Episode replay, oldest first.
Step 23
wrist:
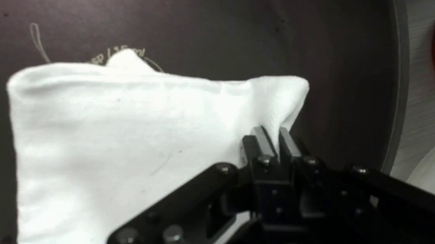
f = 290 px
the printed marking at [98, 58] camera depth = 17.2 cm
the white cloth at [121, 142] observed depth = 16.7 cm
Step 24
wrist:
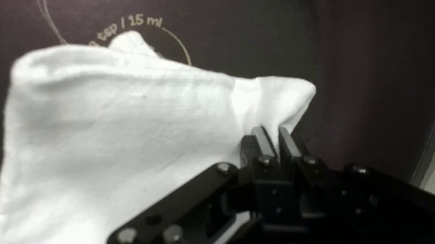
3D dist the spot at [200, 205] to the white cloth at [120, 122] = 7.6 cm
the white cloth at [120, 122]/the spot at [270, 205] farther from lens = The white cloth at [120, 122]
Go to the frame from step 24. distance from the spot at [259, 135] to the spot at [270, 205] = 6.8 cm
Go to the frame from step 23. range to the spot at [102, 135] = 16.4 cm
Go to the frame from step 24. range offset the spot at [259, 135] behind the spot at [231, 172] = 4.0 cm
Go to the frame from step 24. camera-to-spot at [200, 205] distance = 10.2 cm
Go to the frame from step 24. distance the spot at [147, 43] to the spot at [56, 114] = 6.0 cm
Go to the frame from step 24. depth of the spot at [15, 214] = 14.9 cm
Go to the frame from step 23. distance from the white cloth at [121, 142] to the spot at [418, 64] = 23.6 cm
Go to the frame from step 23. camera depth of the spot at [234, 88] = 17.4 cm
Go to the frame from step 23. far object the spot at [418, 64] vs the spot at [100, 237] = The spot at [418, 64]
